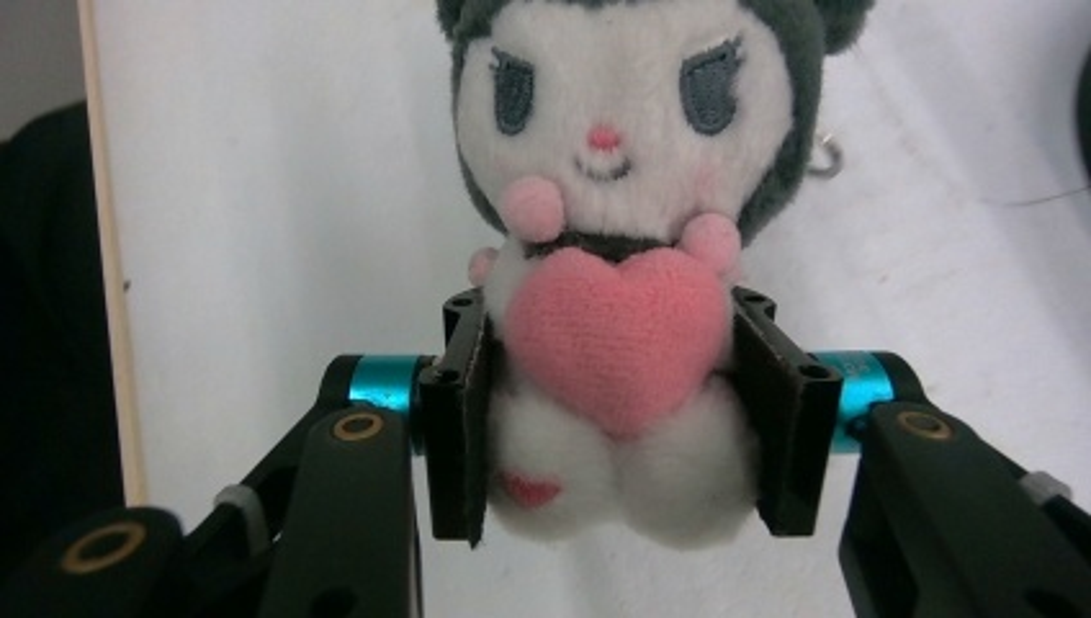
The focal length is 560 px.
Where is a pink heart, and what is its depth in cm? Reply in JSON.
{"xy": [616, 328], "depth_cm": 7.4}
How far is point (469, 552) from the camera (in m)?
0.156
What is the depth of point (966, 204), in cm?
17.5
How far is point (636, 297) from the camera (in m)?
0.075
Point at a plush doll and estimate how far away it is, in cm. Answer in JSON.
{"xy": [639, 101], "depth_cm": 7.6}
